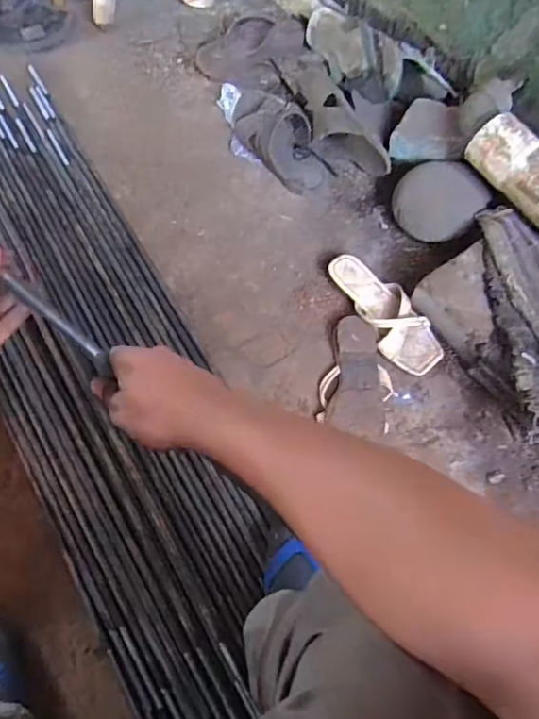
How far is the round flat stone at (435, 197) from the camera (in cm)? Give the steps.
Opposite edges: (390, 200), (491, 200)
Physical size: about 18.1 cm
Apparent size = 491 - 390 = 101 px
Focal length: about 530 px
Depth = focal length * physical size / apparent size = 530 * 18.1 / 101 = 95.0 cm
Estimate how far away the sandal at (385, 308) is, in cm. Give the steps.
Opposite edges: (338, 255), (431, 370)
Physical size: about 24.7 cm
Apparent size = sqrt((431 - 338)^2 + (370 - 255)^2) = 148 px
Depth = focal length * physical size / apparent size = 530 * 24.7 / 148 = 88.5 cm
